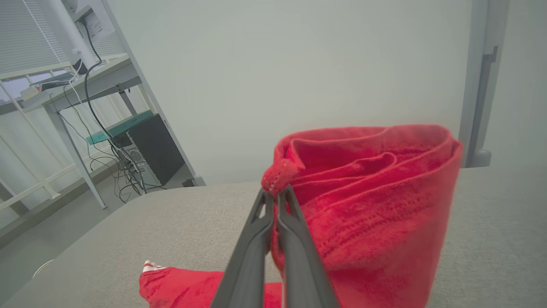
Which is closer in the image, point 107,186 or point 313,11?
point 313,11

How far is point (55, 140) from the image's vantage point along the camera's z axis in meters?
1.822

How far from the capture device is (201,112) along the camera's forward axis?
77.2cm

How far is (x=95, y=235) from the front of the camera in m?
0.483

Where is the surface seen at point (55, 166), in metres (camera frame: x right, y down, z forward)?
(-1.937, -0.057, 1.803)

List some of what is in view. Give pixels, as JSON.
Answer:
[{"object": "raised red fabric", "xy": [376, 205]}]

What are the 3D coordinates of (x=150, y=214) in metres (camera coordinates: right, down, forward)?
(-0.285, 0.096, 0.485)

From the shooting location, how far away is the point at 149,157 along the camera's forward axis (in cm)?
152.2

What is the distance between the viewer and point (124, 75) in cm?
86.3

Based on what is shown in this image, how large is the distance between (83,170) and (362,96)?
1.726 m

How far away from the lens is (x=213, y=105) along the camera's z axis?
0.741 metres

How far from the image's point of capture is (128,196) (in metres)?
1.597

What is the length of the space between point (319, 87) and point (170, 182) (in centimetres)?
142.9

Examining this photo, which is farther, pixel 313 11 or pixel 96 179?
pixel 96 179

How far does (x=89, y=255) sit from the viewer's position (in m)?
0.413

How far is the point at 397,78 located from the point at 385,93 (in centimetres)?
4.5

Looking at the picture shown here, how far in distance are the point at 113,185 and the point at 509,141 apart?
2.541 meters

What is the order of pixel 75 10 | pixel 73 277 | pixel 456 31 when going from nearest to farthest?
1. pixel 73 277
2. pixel 456 31
3. pixel 75 10
